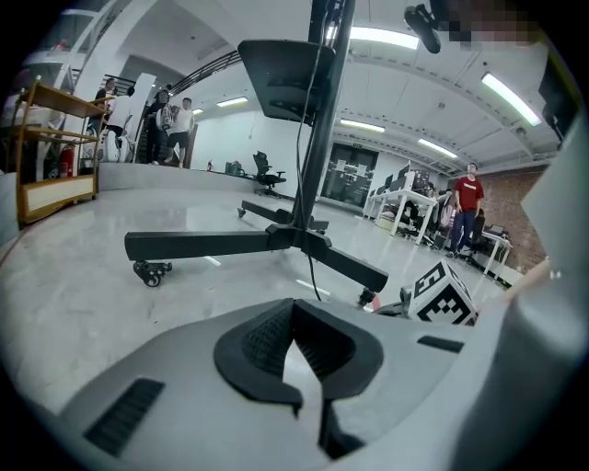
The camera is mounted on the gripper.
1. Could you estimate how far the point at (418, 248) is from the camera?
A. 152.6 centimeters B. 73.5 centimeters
A. 152.6 centimeters
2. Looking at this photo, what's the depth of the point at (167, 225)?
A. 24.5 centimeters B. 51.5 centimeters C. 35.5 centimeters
B. 51.5 centimeters
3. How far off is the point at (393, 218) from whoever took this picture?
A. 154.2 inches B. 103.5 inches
B. 103.5 inches
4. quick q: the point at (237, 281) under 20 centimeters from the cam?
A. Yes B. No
B. No
